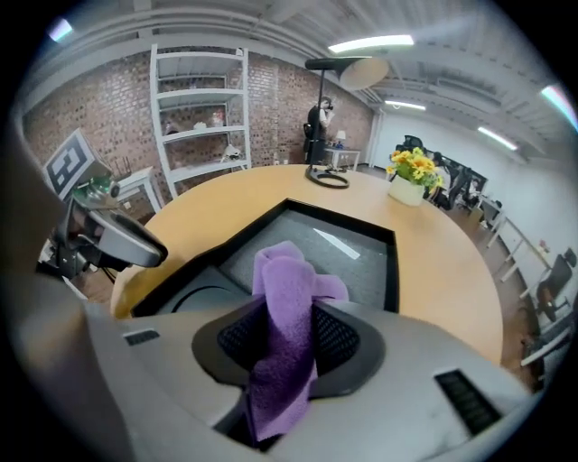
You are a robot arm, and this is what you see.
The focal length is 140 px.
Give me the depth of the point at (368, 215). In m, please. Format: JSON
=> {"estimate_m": 0.307}
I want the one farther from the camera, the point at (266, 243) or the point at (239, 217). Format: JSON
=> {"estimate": "point at (239, 217)"}
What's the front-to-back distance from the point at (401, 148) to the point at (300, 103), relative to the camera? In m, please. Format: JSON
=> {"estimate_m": 0.853}
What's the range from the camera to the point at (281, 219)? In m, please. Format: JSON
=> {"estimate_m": 0.269}
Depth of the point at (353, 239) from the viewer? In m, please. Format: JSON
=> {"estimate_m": 0.226}
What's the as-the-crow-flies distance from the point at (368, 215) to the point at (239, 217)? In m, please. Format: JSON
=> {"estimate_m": 0.300}
